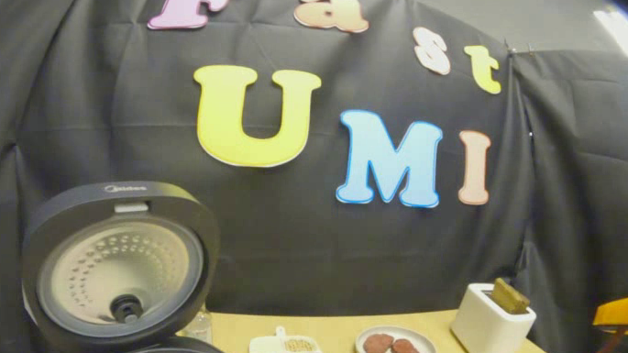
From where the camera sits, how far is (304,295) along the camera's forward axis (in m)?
0.854

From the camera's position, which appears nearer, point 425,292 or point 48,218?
point 48,218

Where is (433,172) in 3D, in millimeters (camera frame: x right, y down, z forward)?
(418, -30, 973)

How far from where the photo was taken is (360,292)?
35.65 inches

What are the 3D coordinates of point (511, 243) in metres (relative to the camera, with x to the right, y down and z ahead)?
(0.937, 0.292, 1.115)

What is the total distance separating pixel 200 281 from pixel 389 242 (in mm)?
701

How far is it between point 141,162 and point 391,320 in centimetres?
92.4

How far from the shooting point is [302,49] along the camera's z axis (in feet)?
2.819

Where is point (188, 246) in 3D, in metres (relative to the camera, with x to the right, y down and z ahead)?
(-0.159, 0.096, 0.335)

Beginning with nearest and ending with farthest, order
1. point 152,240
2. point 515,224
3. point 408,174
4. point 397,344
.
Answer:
1. point 152,240
2. point 397,344
3. point 408,174
4. point 515,224

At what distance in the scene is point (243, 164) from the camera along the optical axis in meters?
0.804

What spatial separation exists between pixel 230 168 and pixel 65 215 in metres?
0.610

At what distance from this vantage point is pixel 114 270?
27.2cm

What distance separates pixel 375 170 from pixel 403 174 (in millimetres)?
108

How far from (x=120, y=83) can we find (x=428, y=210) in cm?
110.1

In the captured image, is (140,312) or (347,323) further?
(347,323)

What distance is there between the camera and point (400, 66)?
3.108 ft

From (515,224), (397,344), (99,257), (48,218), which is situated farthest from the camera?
(515,224)

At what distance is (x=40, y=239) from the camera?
0.562ft

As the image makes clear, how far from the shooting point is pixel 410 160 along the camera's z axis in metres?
0.948

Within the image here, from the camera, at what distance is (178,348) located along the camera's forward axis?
325mm

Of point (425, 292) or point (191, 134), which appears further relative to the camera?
point (425, 292)

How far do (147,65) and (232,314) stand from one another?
0.898 meters
